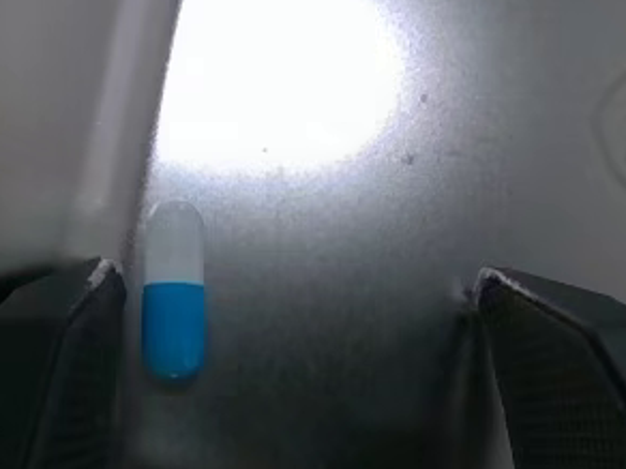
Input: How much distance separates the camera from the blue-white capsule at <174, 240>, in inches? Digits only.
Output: 4.1
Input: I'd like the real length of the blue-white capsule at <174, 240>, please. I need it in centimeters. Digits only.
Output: 2.3
